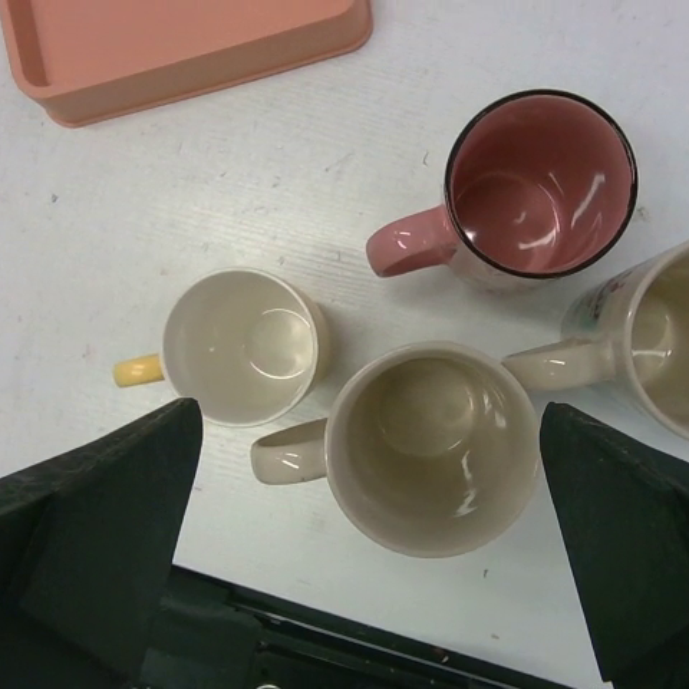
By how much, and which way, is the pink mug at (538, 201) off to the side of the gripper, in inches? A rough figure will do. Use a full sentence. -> With respect to the gripper tips, the lateral displacement of the pink mug at (538, 201) is 4 inches right.
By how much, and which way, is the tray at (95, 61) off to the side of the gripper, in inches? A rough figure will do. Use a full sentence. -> With respect to the gripper tips, the lateral displacement of the tray at (95, 61) is 7 inches left.
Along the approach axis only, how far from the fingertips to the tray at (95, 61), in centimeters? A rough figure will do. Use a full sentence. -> Projected onto the approach axis, the distance from the fingertips to the tray at (95, 61) comes to 30 centimeters.
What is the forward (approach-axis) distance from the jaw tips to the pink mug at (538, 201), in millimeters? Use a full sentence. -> The fingertips would come level with the pink mug at (538, 201) after a forward move of 221 millimeters.
